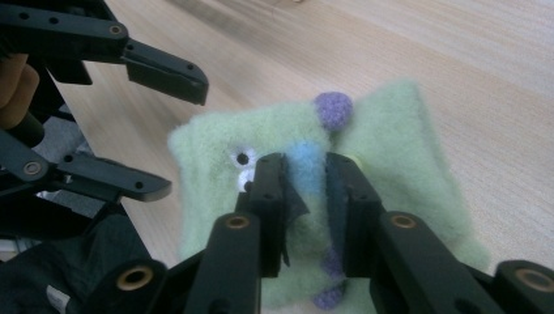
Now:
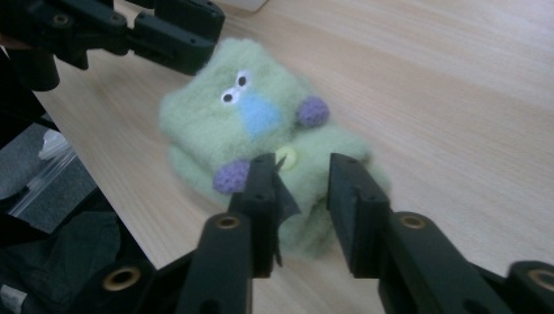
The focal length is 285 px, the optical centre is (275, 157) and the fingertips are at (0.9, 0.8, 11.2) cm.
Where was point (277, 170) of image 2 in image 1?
[350, 286]
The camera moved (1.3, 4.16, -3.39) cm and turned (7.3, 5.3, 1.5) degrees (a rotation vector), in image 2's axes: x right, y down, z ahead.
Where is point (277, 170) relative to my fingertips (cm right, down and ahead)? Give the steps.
In image 1: (350, 286)
Lens distortion: small
Corrected for the turn = (350, 286) rotated by (-7.3, -5.3, -1.5) degrees = (330, 327)
Disparity in y = 327 - 170 = 157 px
Pixels from centre = 327 - 157 = 170 px
Depth = (focal length · move down - pixels from centre · move ahead) / disparity = (285 · 4.16 - 170 · (-3.39)) / 157 = (1185.6 - (-576.3)) / 157 = 1761.9 / 157 = 11.2 cm
Right of the camera = (x - centre x) · depth / focal length = (277 - 275) · 11.2 / 285 = 0.1 cm
Down from the camera = (y - centre y) · depth / focal length = (170 - 157) · 11.2 / 285 = 0.5 cm
From the fingertips = (right, down, depth) - fingertips = (0.1, 0.5, 11.2) - (0.9, 0.8, 11.2) = (-0.8, -0.3, 0.0) cm
Between the fingers? yes
